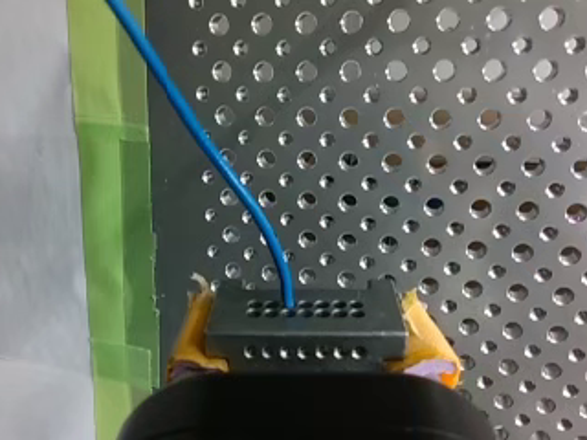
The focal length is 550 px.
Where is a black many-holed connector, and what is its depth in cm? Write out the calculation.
Location: (307, 321)
Opposite edges: (210, 325), (404, 327)
Size in pixels = sqrt((404 - 210)^2 + (327 - 325)^2) = 194 px
Physical size ≈ 4.0 cm
Distance = focal length * physical size / size in pixels = 550 * 4.0 / 194 = 11.3 cm
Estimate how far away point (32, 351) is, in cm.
34.5
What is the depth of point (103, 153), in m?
0.28
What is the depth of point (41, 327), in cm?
33.6
